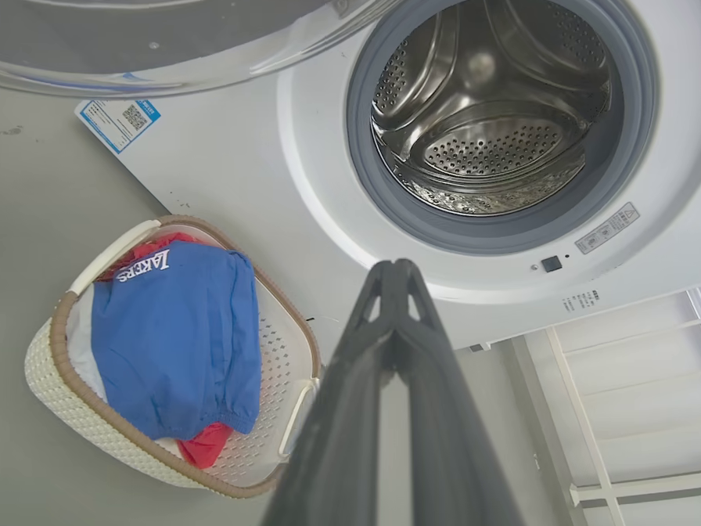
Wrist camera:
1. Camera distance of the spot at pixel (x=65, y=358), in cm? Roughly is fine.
33 centimeters
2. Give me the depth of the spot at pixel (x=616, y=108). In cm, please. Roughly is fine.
38 centimeters
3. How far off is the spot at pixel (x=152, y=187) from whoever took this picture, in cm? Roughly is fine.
59 centimeters
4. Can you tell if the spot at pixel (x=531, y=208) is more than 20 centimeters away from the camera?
Yes
